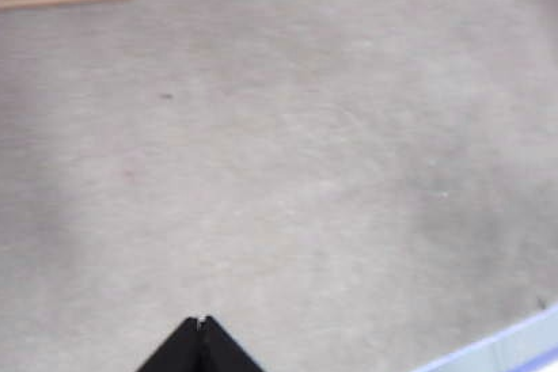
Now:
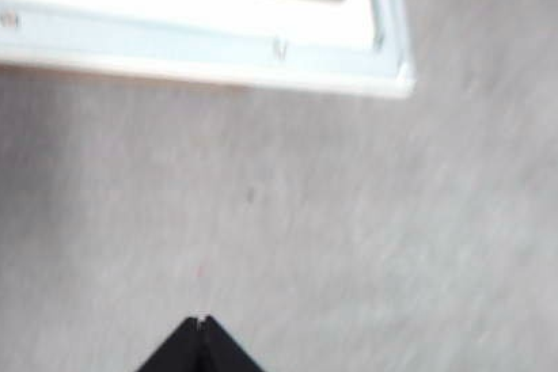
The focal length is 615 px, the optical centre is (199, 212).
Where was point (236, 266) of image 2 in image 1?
[166, 166]
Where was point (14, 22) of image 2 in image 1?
out of view
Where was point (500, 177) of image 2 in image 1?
[432, 39]
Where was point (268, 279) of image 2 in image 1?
[201, 173]
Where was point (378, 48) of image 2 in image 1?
out of view
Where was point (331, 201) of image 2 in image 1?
[255, 90]
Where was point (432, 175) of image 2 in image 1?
[358, 49]
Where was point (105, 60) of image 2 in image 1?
out of view
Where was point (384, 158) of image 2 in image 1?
[303, 40]
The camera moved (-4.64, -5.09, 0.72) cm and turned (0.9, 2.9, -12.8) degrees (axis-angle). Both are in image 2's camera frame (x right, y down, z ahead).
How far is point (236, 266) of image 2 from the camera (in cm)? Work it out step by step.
Same point in image 1: (166, 166)
Lens distortion: small
Corrected for the turn = (166, 166) rotated by (-0.9, -2.9, 12.8) degrees = (145, 166)
Shift in y = 166 - 266 = -100 px
Pixels from centre = 166 - 212 = -46 px
Depth = (focal length * move down - pixels from centre * move ahead) / shift = (615 * (-5.09) - (-46) * 0.72) / (-100) = (-3130.35 - (-33.12)) / (-100) = -3097.23 / (-100) = 31.0 cm
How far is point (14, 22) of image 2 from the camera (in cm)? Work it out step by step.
Same point in image 1: out of view, so can't triangulate
Estimated depth: about 22.6 cm
